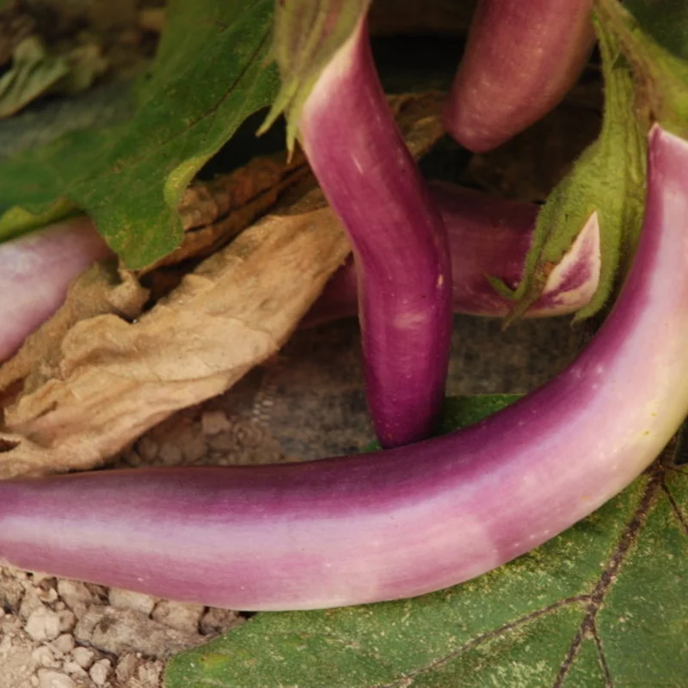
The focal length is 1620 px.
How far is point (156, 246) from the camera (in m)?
0.612
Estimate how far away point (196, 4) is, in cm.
65.1
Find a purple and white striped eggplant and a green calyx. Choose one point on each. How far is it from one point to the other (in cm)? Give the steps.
Purple and white striped eggplant: pixel (377, 220), depth ~ 56.7 cm
Green calyx: pixel (595, 191), depth ~ 58.1 cm
Difference across the image ~ 8.0 cm
Depth difference = 58.1 - 56.7 = 1.4 cm
Total distance = sqrt(difference across the image**2 + depth difference**2) = sqrt(8.0**2 + 1.4**2) = 8.1 cm
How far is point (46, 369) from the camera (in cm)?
67.1
